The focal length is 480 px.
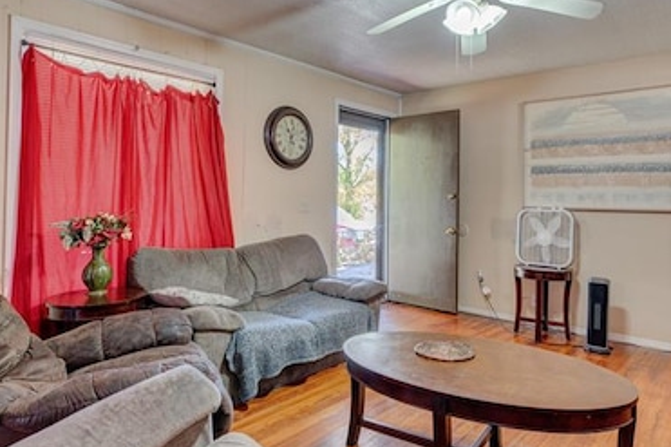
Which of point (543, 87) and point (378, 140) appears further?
point (378, 140)

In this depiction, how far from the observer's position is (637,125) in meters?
3.72

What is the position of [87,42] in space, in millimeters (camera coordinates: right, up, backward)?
(-1498, 1118, -3061)

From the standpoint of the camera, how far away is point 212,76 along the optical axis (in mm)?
3705

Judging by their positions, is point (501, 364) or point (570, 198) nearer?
point (501, 364)

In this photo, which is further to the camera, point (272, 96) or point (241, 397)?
point (272, 96)

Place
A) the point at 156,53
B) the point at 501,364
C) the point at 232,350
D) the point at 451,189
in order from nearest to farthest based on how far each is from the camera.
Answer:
the point at 501,364, the point at 232,350, the point at 156,53, the point at 451,189

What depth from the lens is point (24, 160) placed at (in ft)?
9.43

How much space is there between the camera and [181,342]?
2437 mm

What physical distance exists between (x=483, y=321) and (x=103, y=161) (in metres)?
3.53

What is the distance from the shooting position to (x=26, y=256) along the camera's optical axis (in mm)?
2899

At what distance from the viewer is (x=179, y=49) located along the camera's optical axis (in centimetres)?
351

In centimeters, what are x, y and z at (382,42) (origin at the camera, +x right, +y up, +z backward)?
(37, 140, -363)

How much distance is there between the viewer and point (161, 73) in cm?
344

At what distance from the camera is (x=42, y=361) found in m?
2.27

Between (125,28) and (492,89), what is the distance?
3292mm

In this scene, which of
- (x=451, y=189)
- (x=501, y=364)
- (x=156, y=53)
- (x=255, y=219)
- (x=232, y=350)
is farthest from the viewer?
(x=451, y=189)

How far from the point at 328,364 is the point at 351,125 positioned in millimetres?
2692

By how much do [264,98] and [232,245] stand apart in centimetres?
126

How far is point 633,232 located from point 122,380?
3854mm

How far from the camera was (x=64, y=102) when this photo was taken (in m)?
2.98

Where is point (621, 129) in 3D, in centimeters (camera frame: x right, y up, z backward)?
(241, 79, -381)

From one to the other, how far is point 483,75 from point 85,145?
3421mm
